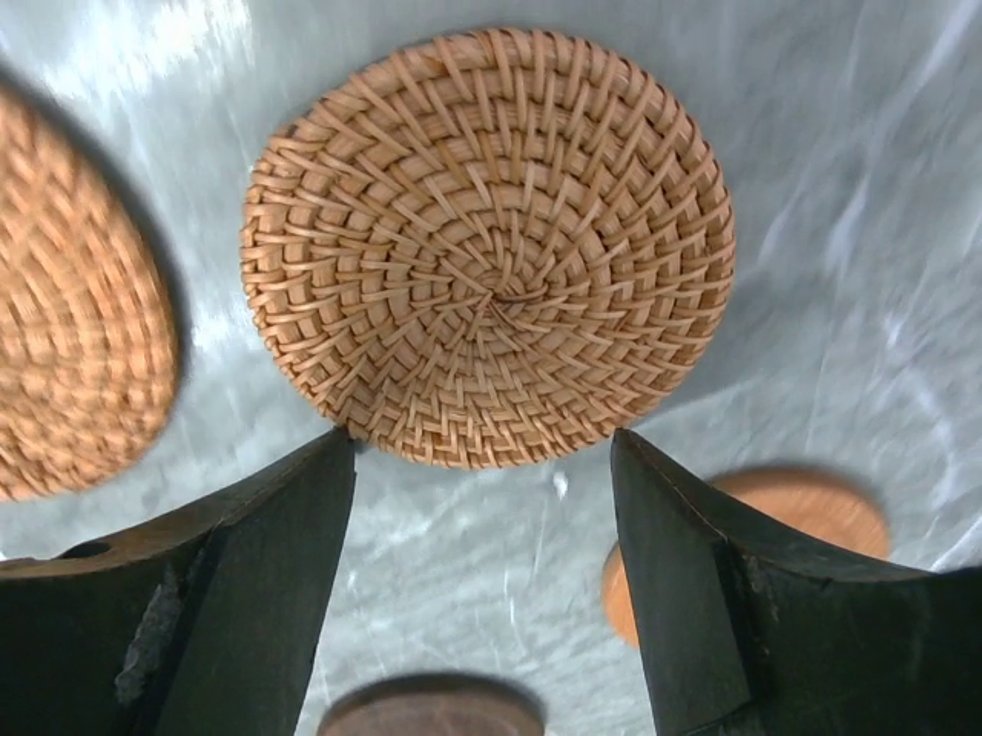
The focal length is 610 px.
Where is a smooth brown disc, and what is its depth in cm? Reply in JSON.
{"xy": [415, 706], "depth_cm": 21.7}
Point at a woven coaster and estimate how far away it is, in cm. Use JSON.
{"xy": [488, 230], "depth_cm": 11.7}
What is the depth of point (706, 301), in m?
0.129
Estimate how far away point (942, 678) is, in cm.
4.0
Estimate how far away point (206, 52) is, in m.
0.099
